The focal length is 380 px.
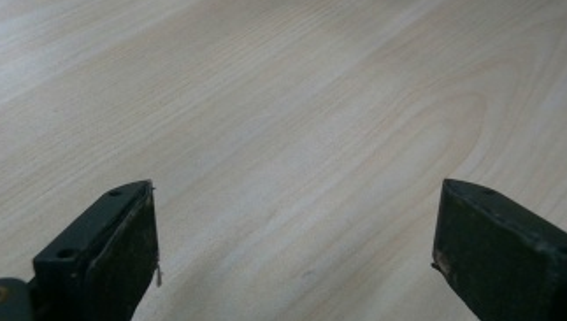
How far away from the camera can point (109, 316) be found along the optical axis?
68 millimetres

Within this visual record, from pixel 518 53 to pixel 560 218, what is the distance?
85mm

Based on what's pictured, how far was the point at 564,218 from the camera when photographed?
13.9cm

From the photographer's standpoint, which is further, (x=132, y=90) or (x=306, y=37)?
(x=306, y=37)

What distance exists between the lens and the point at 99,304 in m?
0.064

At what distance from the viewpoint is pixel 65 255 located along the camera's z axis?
6.3cm

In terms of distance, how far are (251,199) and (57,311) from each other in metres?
0.079

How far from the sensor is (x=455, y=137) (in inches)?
6.09

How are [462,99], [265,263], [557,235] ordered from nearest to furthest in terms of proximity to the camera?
[557,235], [265,263], [462,99]

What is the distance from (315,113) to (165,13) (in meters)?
0.091

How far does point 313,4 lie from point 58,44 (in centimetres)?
12.2

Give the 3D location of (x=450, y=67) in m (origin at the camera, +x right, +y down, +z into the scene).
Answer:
(0.075, -0.042, 0.176)

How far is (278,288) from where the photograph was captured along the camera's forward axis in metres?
0.118

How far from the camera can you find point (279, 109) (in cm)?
15.6

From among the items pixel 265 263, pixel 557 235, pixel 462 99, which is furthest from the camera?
pixel 462 99

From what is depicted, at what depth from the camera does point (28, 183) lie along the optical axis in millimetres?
131

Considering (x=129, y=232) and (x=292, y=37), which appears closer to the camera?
(x=129, y=232)

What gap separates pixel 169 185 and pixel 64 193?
0.120 ft

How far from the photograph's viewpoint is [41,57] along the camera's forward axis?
16.4 cm

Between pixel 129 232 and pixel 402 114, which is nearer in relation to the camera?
pixel 129 232

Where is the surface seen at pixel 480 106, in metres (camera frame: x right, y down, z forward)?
(0.083, -0.023, 0.165)

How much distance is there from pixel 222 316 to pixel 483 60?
15.9cm

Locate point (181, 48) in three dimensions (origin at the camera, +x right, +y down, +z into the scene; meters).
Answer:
(-0.046, -0.051, 0.172)
